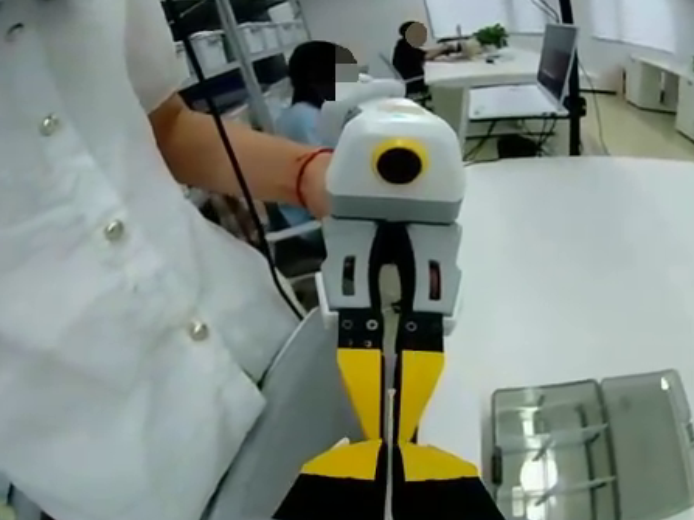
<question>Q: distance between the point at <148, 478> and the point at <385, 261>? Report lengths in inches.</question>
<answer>Approx. 8.0 inches.</answer>
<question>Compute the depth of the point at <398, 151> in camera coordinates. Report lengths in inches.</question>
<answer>Approx. 5.9 inches.</answer>
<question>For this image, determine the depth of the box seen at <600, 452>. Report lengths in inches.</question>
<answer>Approx. 7.9 inches.</answer>
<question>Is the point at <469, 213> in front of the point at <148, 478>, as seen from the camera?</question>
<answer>No.</answer>
